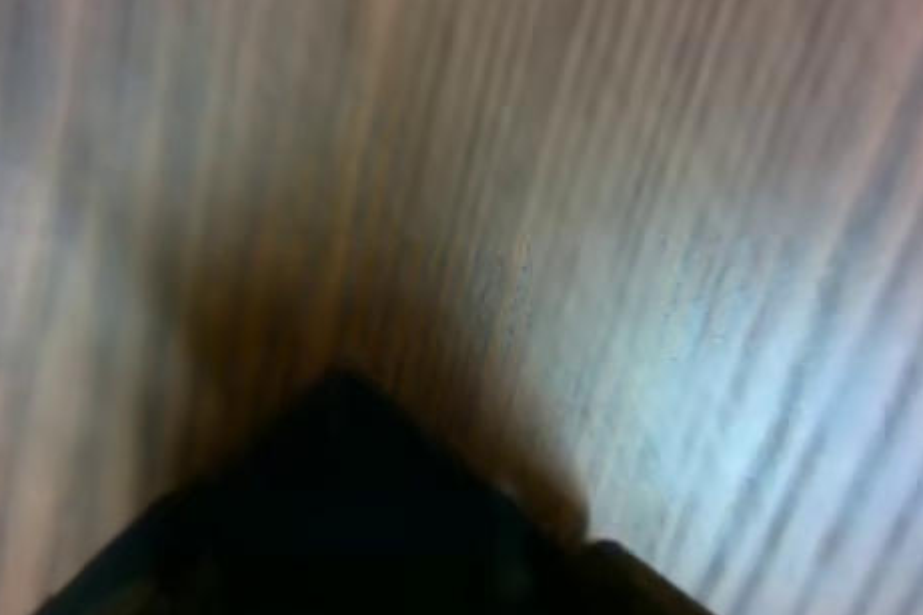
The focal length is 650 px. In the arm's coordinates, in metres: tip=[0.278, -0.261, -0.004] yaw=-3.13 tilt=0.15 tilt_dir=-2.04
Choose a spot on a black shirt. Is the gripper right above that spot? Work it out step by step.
Black shirt: pixel (347, 481)
Going straight down, the gripper lands at: (397, 574)
Gap right in the picture ≈ -0.007 m
Gap up in the picture ≈ 0.017 m
Picture right, in the arm's axes = (cos(yaw), sin(yaw)) = (cos(-3.13), sin(-3.13)) = (-1.000, -0.012)
Picture up, in the arm's axes = (-sin(yaw), cos(yaw)) = (0.012, -1.000)
Move = gap right × picture right + gap up × picture up = -0.007 × (-1.000, -0.012) + 0.017 × (0.012, -1.000) = (0.007, -0.017) m
Target = tip + move = (0.278, -0.261) + (0.007, -0.017) = (0.285, -0.278) m
Length of the move = √(0.007² + (-0.017)²) = 0.018 m
Lined up (within 0.02 m)? 0.018 < 0.02, so yes
